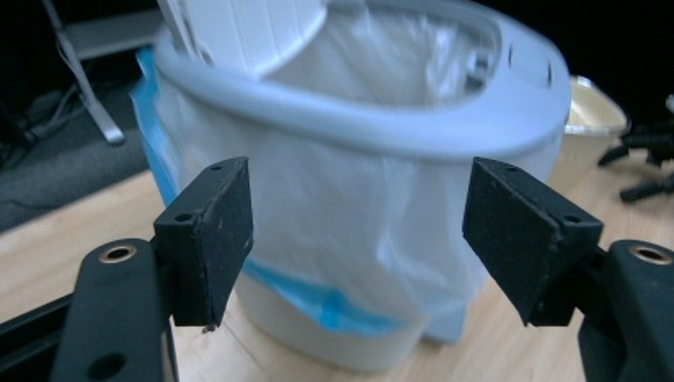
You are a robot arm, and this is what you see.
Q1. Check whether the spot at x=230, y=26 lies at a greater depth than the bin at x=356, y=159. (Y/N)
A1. Y

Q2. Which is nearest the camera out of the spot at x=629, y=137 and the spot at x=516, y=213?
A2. spot at x=516, y=213

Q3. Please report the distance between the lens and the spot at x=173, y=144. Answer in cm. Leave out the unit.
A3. 16.8

